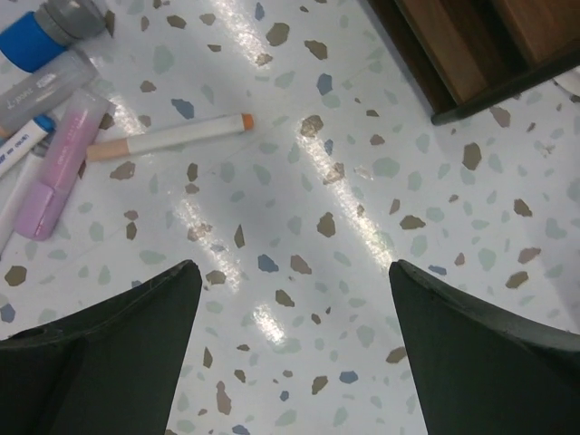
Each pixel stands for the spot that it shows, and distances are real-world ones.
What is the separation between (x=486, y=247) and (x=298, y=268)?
0.157 metres

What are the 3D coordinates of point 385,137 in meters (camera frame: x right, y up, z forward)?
(0.069, 0.067, 0.277)

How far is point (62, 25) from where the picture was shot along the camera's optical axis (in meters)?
0.232

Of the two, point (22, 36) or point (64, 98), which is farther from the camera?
point (64, 98)

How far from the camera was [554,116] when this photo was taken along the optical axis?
281 mm

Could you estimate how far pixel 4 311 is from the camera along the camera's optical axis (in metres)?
0.281

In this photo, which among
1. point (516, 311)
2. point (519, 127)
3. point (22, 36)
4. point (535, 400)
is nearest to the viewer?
point (535, 400)

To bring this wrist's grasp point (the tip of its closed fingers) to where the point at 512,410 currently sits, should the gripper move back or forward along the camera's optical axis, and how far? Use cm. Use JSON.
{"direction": "back", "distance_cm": 8.2}

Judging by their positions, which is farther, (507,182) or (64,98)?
(507,182)

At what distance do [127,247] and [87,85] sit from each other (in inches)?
4.88

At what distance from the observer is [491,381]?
0.072 metres

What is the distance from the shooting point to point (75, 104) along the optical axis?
0.830ft

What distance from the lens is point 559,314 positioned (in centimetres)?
30.6

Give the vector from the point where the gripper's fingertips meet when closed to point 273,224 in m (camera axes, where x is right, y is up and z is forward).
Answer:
(-0.018, 0.017, 0.133)

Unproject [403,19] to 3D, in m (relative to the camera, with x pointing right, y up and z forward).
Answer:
(0.076, 0.146, 0.254)

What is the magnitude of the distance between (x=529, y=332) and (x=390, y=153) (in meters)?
0.222

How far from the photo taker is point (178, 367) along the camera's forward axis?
12.4 cm

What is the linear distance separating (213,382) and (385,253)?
7.10 inches

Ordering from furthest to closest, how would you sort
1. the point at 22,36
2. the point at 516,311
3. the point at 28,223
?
the point at 516,311 > the point at 28,223 > the point at 22,36

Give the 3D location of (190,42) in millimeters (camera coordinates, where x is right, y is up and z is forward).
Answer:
(-78, 133, 260)

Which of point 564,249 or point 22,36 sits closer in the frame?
point 22,36

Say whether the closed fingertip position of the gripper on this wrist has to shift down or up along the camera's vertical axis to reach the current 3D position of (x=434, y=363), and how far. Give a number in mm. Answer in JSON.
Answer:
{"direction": "down", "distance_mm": 23}

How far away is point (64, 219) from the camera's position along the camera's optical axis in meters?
0.273

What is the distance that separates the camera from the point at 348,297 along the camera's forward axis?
294 millimetres

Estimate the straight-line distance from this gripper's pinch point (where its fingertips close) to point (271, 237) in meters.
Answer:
0.136

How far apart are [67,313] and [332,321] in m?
0.215

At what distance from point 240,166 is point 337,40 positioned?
11.9 centimetres
